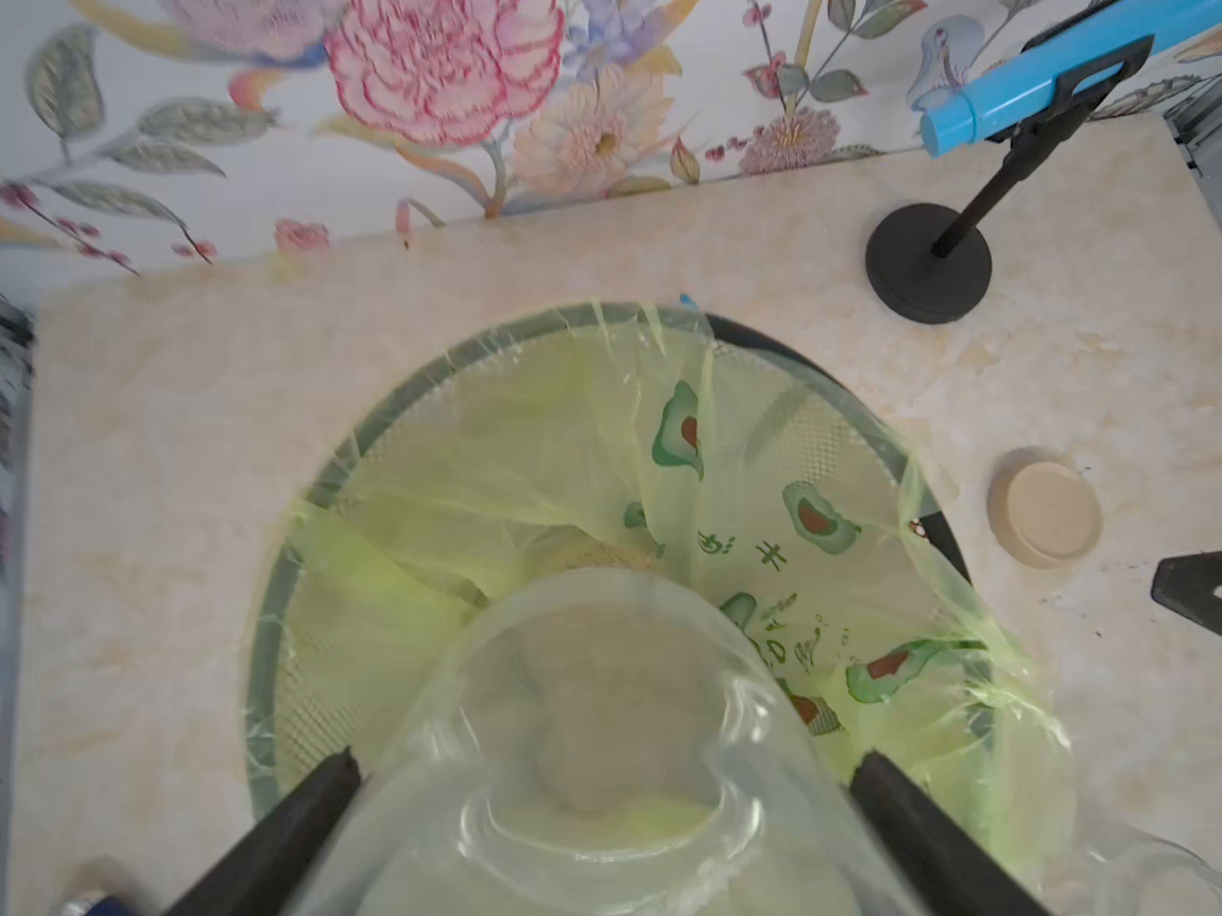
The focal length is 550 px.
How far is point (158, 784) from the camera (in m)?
0.40
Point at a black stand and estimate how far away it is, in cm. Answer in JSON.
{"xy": [930, 260], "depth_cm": 49.7}
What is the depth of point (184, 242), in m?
0.46
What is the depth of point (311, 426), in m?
0.46
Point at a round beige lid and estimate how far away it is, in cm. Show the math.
Position in the image: (1045, 512)
Opposite edges: (994, 531), (1095, 495)
Span in pixels = sqrt((1095 - 994)^2 + (531 - 495)^2) = 107 px
Real span: about 8.7 cm
Distance from the camera = focal length * real span / span in pixels = 550 * 8.7 / 107 = 44.7 cm
